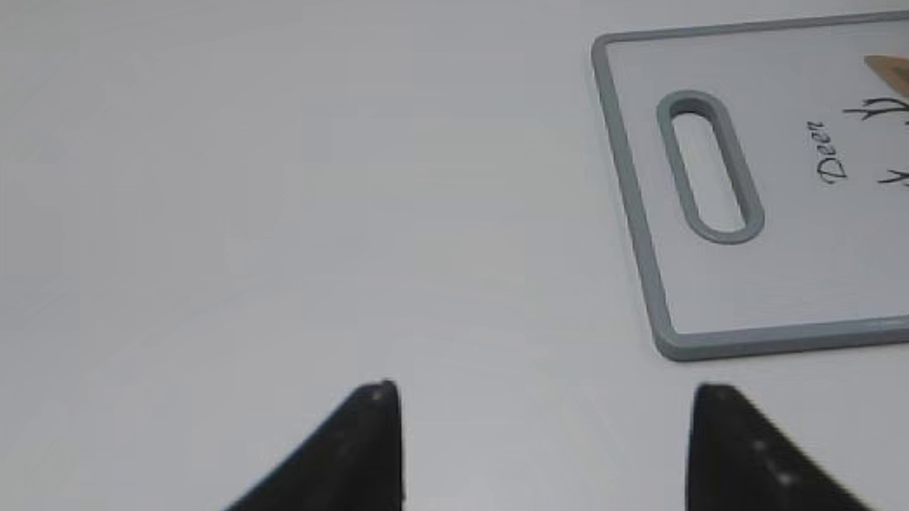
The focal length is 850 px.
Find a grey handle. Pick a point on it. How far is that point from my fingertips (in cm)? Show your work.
Where the fingertips would meet: pixel (545, 452), depth ≈ 12.0 cm
Grey handle: pixel (696, 103), depth ≈ 48.6 cm
Forward = object depth - fingertip depth = 48.6 - 12.0 = 36.6 cm
Right of the fingertips ≈ 9.2 cm
Down from the fingertips ≈ -10.0 cm
Straight-line distance = √(forward² + right² + down²) = √(36.6² + 9.2² + (-10.0)²) = 39.0 cm
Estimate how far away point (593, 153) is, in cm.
46.8
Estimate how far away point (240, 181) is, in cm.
45.9
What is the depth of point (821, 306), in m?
0.397
